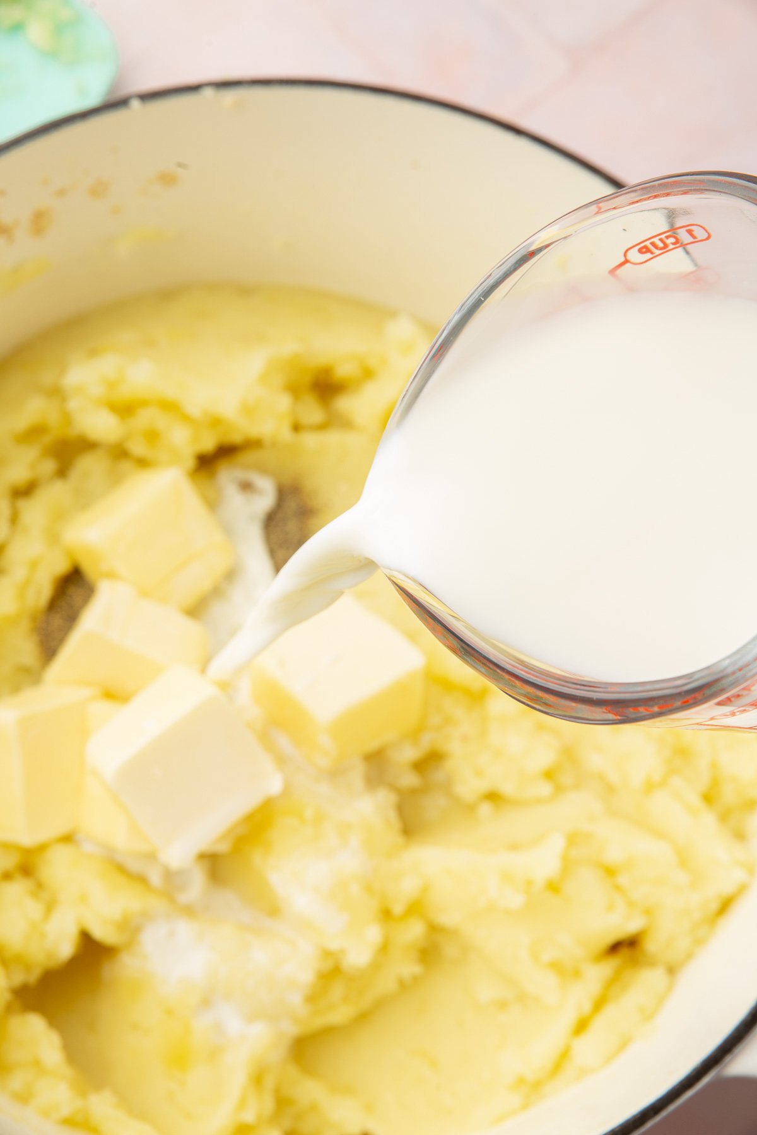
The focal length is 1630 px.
Question: Of the two, the point at (661, 203) and the point at (691, 26), which one is farther back?
Answer: point at (691, 26)

Question: Work out how far the butter cube near (183, 764) is from the camera's viewpoint. Use cm. Just the number.
Answer: 31.1

Question: From where the camera is, is the point at (220, 273) the more distant one compared to the point at (524, 321)? Reply YES or NO.
Answer: YES

